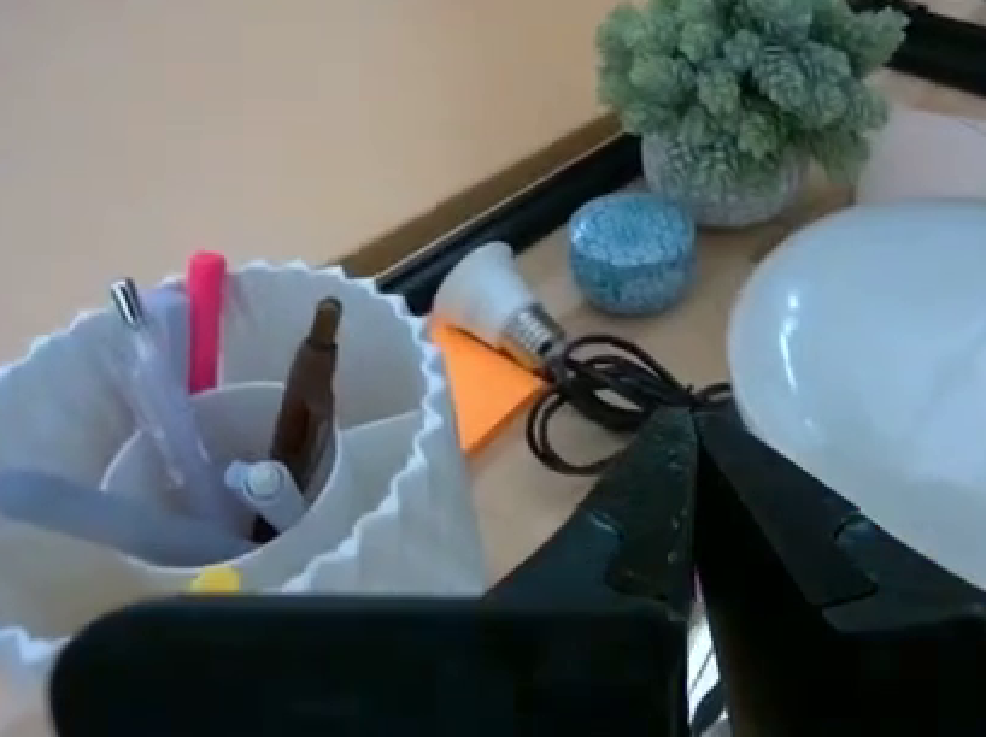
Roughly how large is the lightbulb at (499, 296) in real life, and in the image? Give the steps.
Real span ≈ 5.8 cm
Edges: (451, 267), (562, 334)
Span in pixels = √((562 − 451)² + (334 − 267)²) = 130 px
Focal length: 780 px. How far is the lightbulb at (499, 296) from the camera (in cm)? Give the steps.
Distance from the camera = focal length × real span ÷ span in pixels = 780 × 5.8 ÷ 130 = 34.8 cm
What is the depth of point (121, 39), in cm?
66.6
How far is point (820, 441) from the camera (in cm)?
13.6
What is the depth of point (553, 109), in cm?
55.7
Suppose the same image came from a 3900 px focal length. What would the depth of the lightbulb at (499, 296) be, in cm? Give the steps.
Distance from the camera = focal length × real span ÷ span in pixels = 3900 × 5.8 ÷ 130 = 174.0 cm
